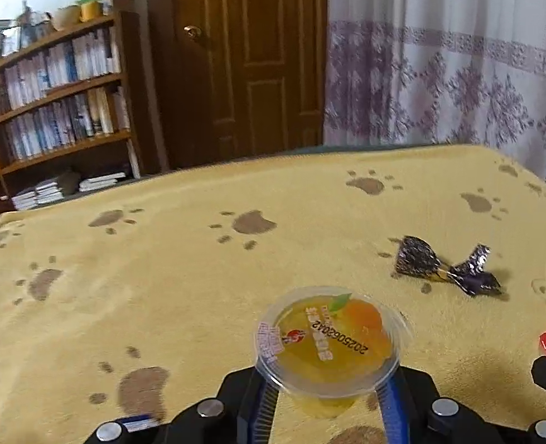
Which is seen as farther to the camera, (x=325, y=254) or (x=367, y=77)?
(x=367, y=77)

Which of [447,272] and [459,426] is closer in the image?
[459,426]

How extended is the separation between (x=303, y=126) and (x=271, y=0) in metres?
0.65

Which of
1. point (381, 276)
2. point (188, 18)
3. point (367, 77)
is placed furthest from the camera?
point (188, 18)

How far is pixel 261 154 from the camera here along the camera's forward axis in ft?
5.57

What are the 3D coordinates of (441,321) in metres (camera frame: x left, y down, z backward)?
(-0.122, 0.071, -0.221)

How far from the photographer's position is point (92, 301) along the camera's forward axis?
260 millimetres

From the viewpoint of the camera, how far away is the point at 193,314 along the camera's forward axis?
0.814ft

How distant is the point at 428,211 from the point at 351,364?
0.29 m

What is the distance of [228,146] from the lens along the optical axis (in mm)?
1667

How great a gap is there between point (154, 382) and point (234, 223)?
18.2cm

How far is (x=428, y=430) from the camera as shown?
6.3 cm

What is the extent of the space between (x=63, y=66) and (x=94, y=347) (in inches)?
59.00

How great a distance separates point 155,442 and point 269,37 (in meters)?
1.61

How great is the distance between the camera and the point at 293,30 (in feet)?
4.59

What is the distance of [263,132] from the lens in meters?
1.64

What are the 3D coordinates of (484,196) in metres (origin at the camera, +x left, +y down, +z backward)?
(-0.258, -0.037, -0.365)

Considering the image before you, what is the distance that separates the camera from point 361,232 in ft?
1.04

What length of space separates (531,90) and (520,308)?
0.47m

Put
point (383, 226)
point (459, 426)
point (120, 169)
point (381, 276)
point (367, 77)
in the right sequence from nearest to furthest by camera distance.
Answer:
point (459, 426)
point (381, 276)
point (383, 226)
point (367, 77)
point (120, 169)

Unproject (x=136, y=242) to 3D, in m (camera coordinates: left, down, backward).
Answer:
(0.139, 0.018, -0.328)

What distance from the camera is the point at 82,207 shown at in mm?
394

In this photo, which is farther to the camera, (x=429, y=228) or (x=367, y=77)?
(x=367, y=77)
